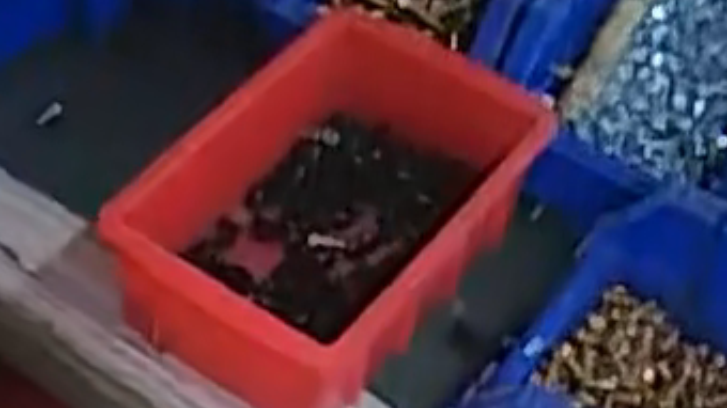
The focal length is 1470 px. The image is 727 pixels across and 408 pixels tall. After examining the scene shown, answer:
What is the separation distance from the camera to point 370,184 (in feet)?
1.813

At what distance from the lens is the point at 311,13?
577 millimetres

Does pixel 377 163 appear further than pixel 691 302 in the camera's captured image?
Yes

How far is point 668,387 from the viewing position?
47.5 cm

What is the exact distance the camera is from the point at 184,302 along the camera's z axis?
0.462m

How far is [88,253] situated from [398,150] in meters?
0.120

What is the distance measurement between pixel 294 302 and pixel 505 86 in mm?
109

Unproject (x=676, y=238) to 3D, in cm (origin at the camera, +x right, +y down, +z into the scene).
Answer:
(9.8, 1.1, 46.7)

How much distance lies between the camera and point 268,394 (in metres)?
0.468

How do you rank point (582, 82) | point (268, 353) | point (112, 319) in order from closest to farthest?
point (268, 353) < point (112, 319) < point (582, 82)

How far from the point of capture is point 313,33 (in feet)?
1.798

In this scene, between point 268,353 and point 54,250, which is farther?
point 54,250

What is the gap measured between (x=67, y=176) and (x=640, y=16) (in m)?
0.226

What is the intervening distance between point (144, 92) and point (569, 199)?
16.8 centimetres

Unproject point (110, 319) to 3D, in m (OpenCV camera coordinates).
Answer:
(-0.087, 0.040, 0.499)

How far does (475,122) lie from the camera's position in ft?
1.729

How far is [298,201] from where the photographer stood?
21.55 inches

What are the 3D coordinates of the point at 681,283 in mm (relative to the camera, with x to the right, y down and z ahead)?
(101, 26, 476)

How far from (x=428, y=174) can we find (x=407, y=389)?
0.088 m

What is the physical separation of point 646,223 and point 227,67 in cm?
18.3

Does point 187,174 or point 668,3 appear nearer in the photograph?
point 187,174

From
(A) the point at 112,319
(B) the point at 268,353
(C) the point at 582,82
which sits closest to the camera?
(B) the point at 268,353

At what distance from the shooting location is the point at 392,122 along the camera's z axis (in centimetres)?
54.3
